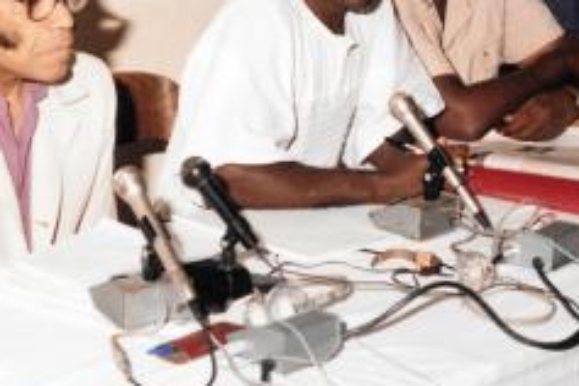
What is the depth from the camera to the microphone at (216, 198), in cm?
176.8
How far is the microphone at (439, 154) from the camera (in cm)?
197.9
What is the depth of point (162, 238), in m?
1.70
